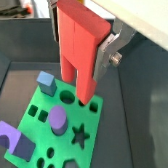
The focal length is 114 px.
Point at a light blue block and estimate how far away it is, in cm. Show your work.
Position in the image: (46, 82)
Edges: (37, 78), (56, 88)
Apparent size = sqrt((56 - 37)^2 + (88 - 78)^2) = 21 px
Real size: about 6.8 cm
Distance = focal length * real size / apparent size = 114 * 6.8 / 21 = 36.9 cm
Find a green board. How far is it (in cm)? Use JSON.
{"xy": [92, 121], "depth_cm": 34.8}
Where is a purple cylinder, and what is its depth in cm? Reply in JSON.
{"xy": [58, 118], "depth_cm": 30.6}
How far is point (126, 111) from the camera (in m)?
0.40
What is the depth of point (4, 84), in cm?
48.1
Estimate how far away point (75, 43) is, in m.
0.12
